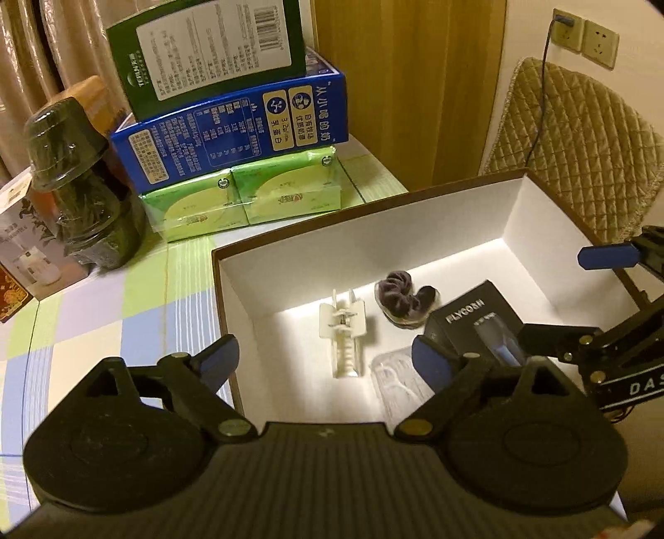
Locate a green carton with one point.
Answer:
[208, 58]

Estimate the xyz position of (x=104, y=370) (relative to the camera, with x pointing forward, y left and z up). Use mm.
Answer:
(73, 68, -33)

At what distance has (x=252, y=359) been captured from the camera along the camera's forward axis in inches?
9.78

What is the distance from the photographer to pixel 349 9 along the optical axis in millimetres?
384

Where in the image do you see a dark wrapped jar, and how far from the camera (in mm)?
(79,187), 278 mm

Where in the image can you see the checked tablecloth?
(104, 324)

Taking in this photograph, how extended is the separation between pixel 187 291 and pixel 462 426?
351 mm

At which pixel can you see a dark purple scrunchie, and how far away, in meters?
(399, 292), 0.279 meters

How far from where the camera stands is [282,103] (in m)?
0.294

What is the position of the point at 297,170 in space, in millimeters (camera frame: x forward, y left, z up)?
(350, 33, 109)

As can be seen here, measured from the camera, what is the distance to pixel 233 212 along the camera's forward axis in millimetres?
379

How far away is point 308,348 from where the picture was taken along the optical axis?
0.954ft

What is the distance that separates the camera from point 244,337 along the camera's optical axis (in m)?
0.245

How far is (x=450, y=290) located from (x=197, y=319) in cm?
28.3

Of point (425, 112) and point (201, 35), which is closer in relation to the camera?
point (201, 35)

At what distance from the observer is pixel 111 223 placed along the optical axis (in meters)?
0.323

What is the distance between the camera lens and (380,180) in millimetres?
449

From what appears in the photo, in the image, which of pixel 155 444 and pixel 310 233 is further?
pixel 310 233

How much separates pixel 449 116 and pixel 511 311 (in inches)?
22.19

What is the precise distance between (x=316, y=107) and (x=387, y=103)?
318 millimetres

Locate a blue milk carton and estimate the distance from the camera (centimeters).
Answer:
(233,133), 30.7 centimeters

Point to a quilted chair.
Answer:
(581,145)

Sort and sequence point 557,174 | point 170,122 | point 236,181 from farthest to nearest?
1. point 557,174
2. point 236,181
3. point 170,122
